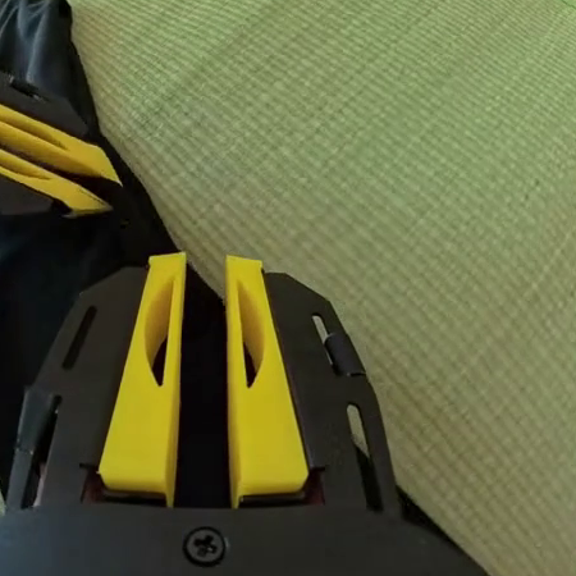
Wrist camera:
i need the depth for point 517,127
It's about 23.0 cm away.
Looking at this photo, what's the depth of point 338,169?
Roughly 24.3 cm.
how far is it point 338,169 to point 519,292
That's roughly 14.6 cm.
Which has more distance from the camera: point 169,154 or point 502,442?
Point 169,154 is deeper.
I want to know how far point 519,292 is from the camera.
21.6 cm.
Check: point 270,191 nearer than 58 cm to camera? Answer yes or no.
yes
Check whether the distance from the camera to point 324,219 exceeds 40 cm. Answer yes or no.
no
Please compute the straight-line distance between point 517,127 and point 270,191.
roughly 19.5 cm
